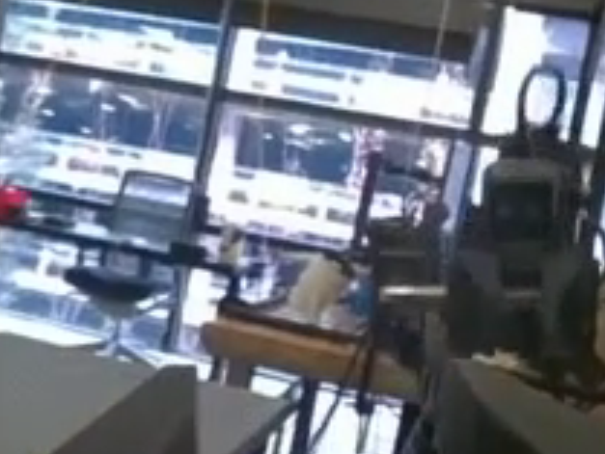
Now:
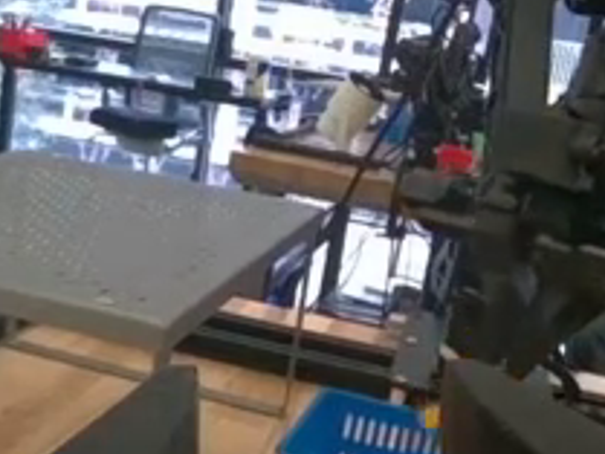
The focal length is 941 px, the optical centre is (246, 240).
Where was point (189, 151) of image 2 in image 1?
[161, 313]
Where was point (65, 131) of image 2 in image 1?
[37, 286]
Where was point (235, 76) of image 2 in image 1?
[210, 242]
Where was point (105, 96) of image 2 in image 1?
[80, 255]
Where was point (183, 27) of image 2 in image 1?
[161, 190]
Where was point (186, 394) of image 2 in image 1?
on the gripper
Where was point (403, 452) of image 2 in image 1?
out of view
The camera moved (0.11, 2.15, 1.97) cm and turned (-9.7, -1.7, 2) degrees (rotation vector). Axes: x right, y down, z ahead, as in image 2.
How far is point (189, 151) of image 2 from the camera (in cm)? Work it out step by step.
Same point in image 1: (161, 313)
Lens distortion: small
Corrected for the turn = (161, 313) rotated by (9.7, 1.7, -2) degrees = (189, 156)
Disparity in y = 156 - 151 = 5 px, too small to triangulate
Depth ≈ 417.7 cm
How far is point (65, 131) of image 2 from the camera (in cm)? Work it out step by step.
Same point in image 1: (37, 286)
Lens distortion: small
Corrected for the turn = (37, 286) rotated by (9.7, 1.7, -2) degrees = (64, 133)
Disparity in y = 133 - 131 = 2 px, too small to triangulate
Depth ≈ 431.3 cm
